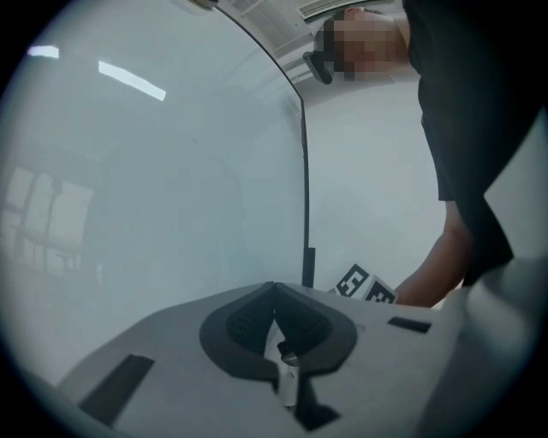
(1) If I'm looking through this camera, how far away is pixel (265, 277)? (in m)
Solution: Estimated at 0.182 m.
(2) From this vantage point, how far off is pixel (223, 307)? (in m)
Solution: It's 0.063 m away.
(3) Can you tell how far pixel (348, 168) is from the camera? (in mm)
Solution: 782 mm.
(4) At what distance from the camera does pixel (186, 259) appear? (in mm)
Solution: It's roughly 99 mm from the lens.
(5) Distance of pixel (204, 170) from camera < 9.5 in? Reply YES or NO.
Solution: YES
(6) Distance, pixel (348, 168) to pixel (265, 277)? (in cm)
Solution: I get 91.2 cm.
